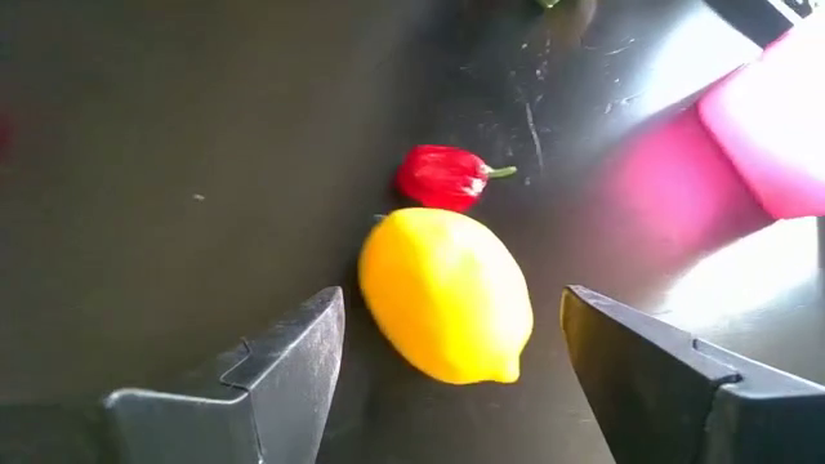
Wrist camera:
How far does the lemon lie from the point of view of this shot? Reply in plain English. It's roughly 13.4 cm from the lens.
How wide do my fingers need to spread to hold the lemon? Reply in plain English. Around 5.9 cm across.
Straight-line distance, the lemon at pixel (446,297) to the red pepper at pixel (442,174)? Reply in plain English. About 6.2 cm.
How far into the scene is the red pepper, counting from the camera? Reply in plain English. 17.7 cm, roughly.
